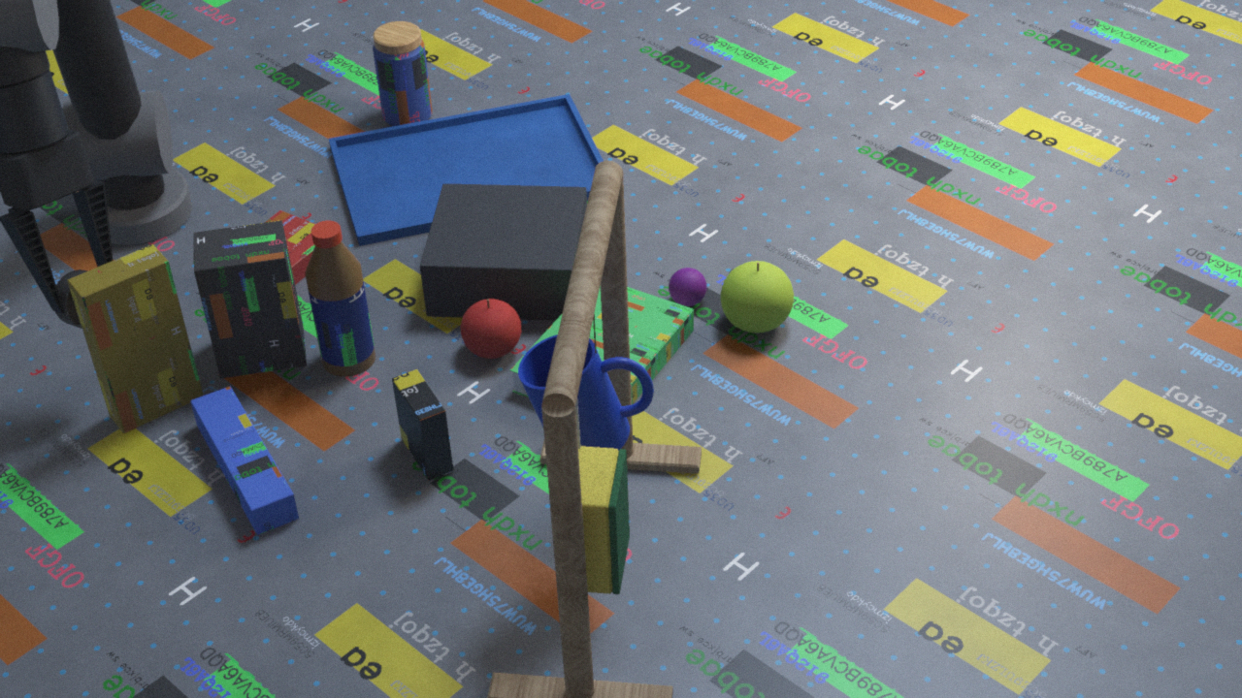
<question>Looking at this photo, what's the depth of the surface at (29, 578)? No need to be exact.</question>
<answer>1.6 m</answer>
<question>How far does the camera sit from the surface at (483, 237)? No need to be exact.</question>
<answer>1.9 m</answer>
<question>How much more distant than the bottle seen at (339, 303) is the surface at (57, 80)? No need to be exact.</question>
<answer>0.5 m</answer>
